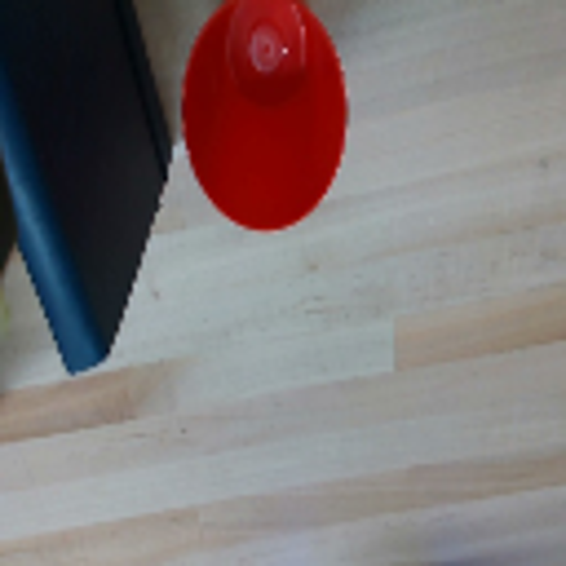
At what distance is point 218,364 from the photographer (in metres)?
0.38

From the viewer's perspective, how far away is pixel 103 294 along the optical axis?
214 mm

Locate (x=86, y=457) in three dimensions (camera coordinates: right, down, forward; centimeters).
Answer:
(-14.8, 9.9, 41.3)

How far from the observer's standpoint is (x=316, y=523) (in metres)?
0.44

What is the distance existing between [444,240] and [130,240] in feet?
0.66

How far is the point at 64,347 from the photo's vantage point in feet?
0.67

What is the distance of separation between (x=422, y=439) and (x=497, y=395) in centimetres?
5.9

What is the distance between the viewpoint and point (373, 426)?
406mm

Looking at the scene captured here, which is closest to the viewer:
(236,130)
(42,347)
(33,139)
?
(33,139)

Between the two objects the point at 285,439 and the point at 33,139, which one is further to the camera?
the point at 285,439

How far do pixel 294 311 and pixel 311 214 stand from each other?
5.5 cm

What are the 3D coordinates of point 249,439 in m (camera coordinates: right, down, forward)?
(-0.025, 0.089, 0.409)

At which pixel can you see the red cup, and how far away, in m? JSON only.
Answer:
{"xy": [267, 112], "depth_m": 0.307}

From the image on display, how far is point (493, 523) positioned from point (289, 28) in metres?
0.33

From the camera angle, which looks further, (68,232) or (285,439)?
(285,439)

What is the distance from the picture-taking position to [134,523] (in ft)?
1.43

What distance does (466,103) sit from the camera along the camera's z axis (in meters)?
0.32

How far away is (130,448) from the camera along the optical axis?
411 mm
